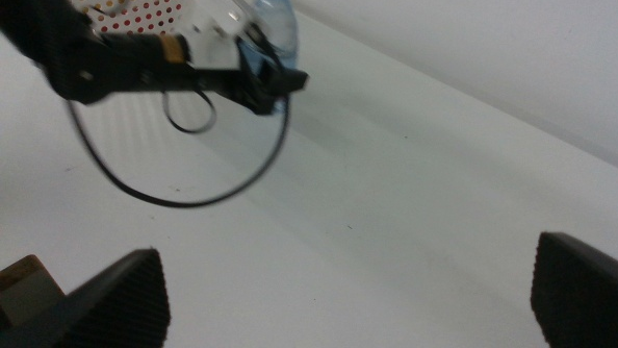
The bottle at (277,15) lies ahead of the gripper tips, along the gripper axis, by 38.3 cm.
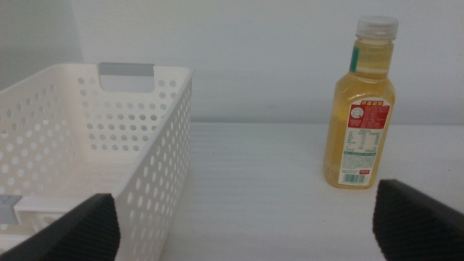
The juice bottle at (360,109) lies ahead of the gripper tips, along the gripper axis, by 23.8 cm.
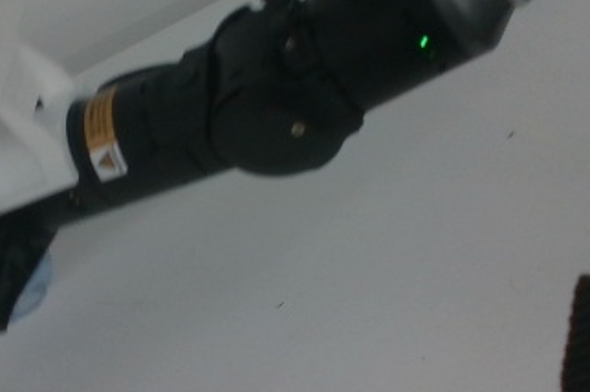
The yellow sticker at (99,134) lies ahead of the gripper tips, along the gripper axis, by 25.6 cm.
